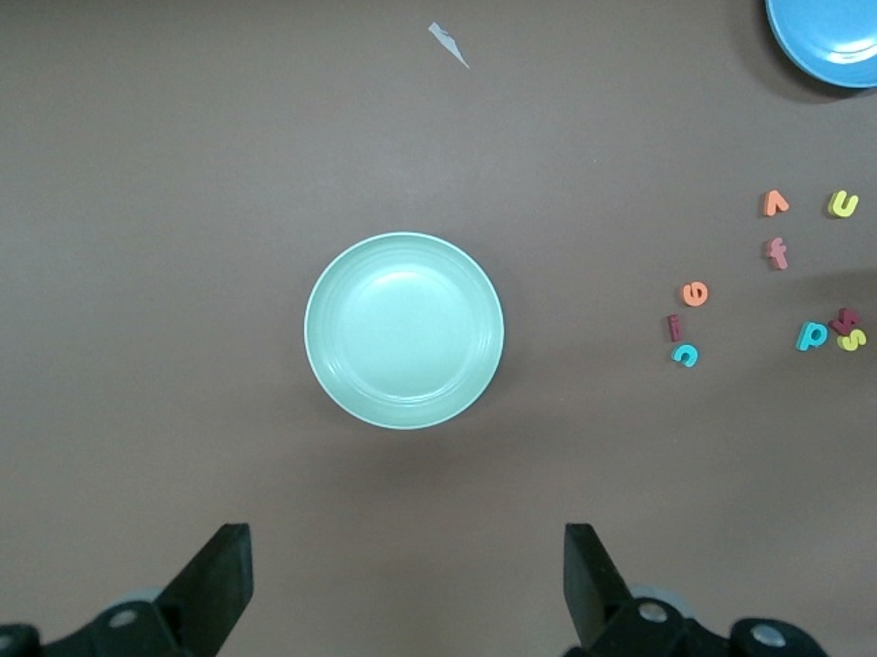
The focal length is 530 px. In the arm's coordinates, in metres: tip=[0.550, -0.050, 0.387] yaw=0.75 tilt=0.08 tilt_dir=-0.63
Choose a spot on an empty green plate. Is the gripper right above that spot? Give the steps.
Empty green plate: at (403, 331)
Spot straight below the gripper: (427, 333)
Offset right in the image ~ -0.025 m
Offset up in the image ~ 0.001 m
Image right, in the arm's axes = (cos(yaw), sin(yaw)) = (cos(0.75), sin(0.75)) = (0.732, 0.682)
Image up, in the arm's axes = (-sin(yaw), cos(yaw)) = (-0.682, 0.732)
Move = offset right * image right + offset up * image up = -0.025 * (0.732, 0.682) + 0.001 * (-0.682, 0.732) = (-0.019, -0.016) m
Target = tip + move = (0.550, -0.050) + (-0.019, -0.016) = (0.531, -0.066) m
Distance to move = sqrt((-0.019)**2 + (-0.016)**2) = 0.025 m
Lined up (within 0.02 m)? 0.025 >= 0.02, so no
